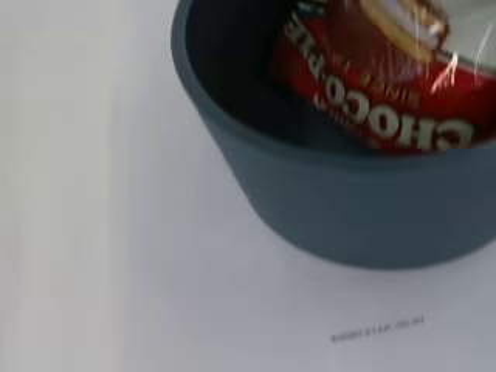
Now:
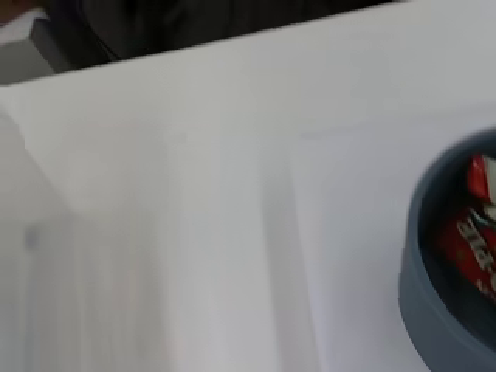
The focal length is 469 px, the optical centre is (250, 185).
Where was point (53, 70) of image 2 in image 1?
out of view
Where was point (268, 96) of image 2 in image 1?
out of view
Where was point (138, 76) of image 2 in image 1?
out of view
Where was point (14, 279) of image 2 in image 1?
out of view
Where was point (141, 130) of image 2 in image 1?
out of view
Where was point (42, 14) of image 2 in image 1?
out of view
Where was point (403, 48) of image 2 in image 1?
out of view
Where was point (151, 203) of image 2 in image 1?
out of view
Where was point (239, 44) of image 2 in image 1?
out of view
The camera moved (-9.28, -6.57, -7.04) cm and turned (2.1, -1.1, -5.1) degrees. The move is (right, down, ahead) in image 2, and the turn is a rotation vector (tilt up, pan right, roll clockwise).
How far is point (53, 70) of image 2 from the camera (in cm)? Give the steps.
Match in image 1: out of view, so can't triangulate
Depth ~ 115.9 cm
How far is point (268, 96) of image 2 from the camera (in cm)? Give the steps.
Match in image 1: out of view, so can't triangulate
Depth ~ 46.0 cm
